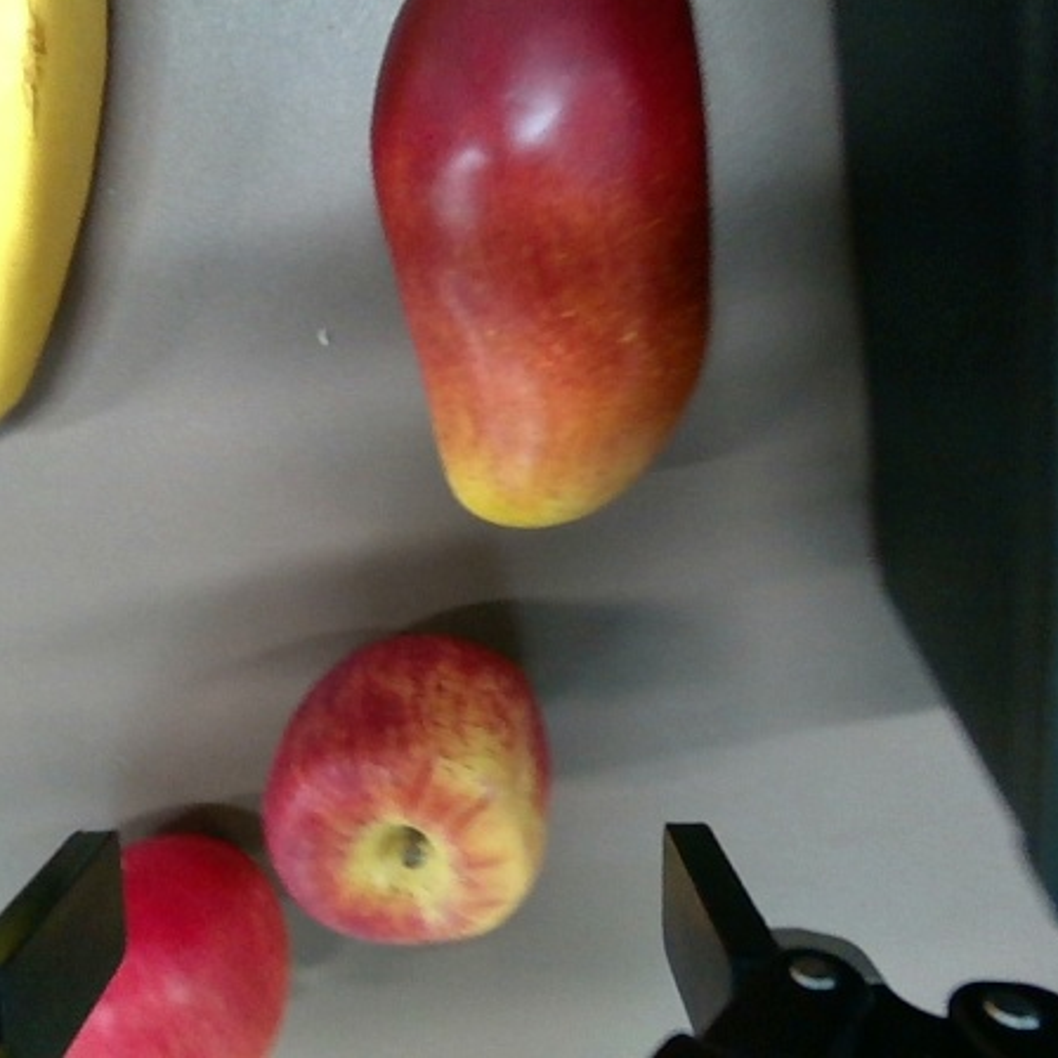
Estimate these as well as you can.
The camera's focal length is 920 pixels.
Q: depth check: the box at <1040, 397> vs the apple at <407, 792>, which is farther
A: The more distant is the apple.
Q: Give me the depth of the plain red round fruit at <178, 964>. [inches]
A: Looks like 9.4in.
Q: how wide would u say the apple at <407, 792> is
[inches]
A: Roughly 2.7in.
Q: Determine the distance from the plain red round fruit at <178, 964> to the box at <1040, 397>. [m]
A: Looks like 0.234m.
